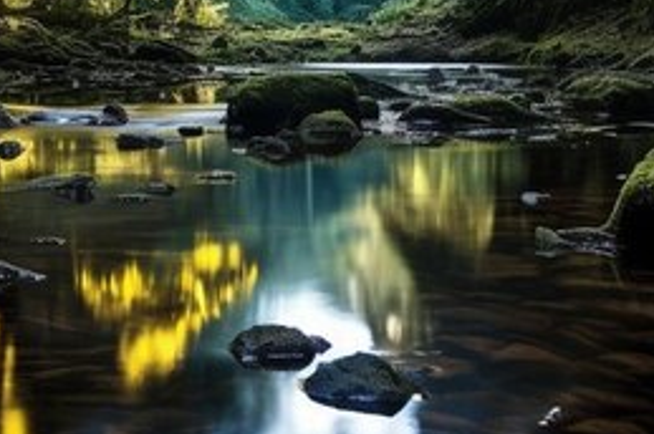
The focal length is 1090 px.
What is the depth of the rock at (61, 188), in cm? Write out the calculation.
Opposite edges: (26, 187), (97, 187)
Actual size ≈ 35.9 cm
Size in pixels = 97 - 26 = 71 px
Depth = focal length × actual size / size in pixels = 1090 × 35.9 / 71 = 551.1 cm
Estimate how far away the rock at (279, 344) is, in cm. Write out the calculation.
Opposite edges: (229, 343), (328, 350)
Actual size ≈ 24.9 cm
Size in pixels = √((328 - 229)² + (350 - 343)²) = 99 px
Depth = focal length × actual size / size in pixels = 1090 × 24.9 / 99 = 274.2 cm
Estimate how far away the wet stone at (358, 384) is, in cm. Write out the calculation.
Opposite edges: (305, 376), (416, 392)
Actual size ≈ 24.9 cm
Size in pixels = √((416 - 305)² + (392 - 376)²) = 112 px
Depth = focal length × actual size / size in pixels = 1090 × 24.9 / 112 = 242.3 cm
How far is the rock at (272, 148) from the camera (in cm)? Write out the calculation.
Opposite edges: (245, 149), (300, 152)
Actual size ≈ 38.1 cm
Size in pixels = √((300 - 245)² + (152 - 149)²) = 55 px
Depth = focal length × actual size / size in pixels = 1090 × 38.1 / 55 = 755.1 cm
